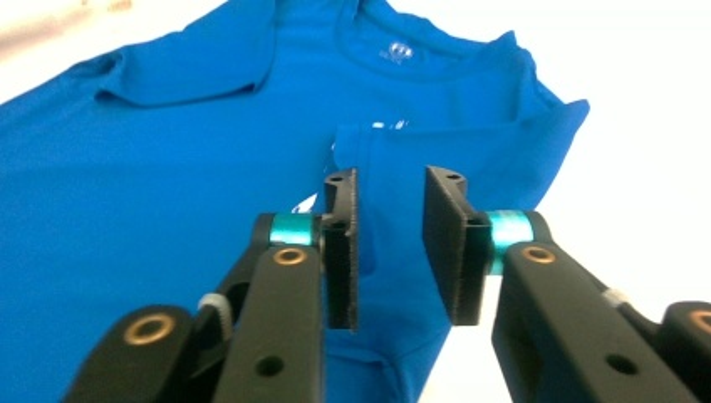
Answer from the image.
Query: Now find how far the spot at column 482, row 52 is from the spot at column 36, row 131.
Options: 88.4 cm | 50.8 cm | 29.2 cm
Result: 29.2 cm
Query: Now find how far the spot at column 398, row 138 is from the spot at column 455, row 69.
Options: 6.4 cm | 3.2 cm
Result: 6.4 cm
Query: Now find how far the spot at column 549, row 34 is from the spot at column 478, row 385.
Options: 22.4 cm | 15.7 cm | 32.1 cm | 45.9 cm
Result: 22.4 cm
